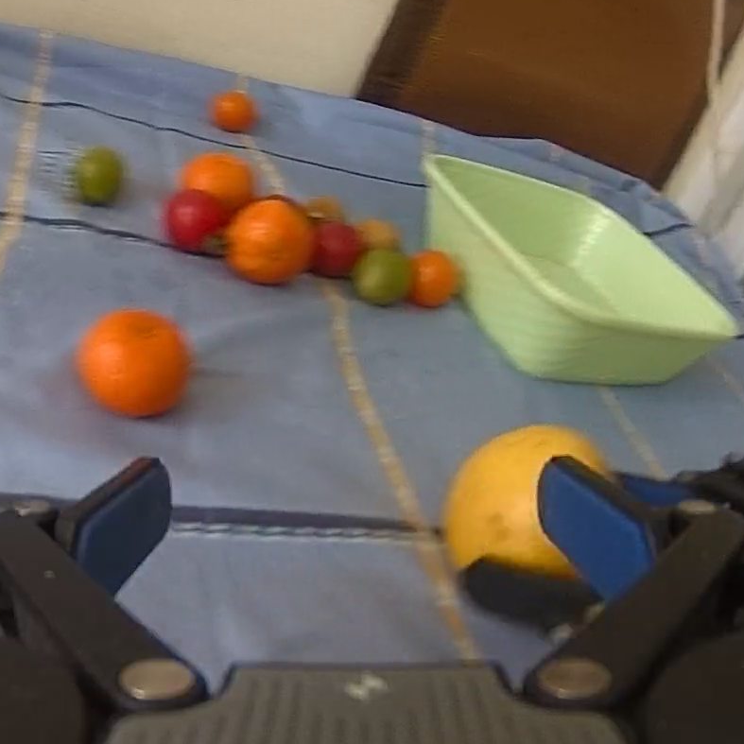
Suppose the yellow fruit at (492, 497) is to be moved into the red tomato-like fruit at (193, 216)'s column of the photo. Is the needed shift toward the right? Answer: no
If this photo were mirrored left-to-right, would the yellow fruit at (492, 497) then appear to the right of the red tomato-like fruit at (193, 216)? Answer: no
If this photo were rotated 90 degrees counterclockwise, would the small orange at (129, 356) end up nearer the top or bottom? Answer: bottom
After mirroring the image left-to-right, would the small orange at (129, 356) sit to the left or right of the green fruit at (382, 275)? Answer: right
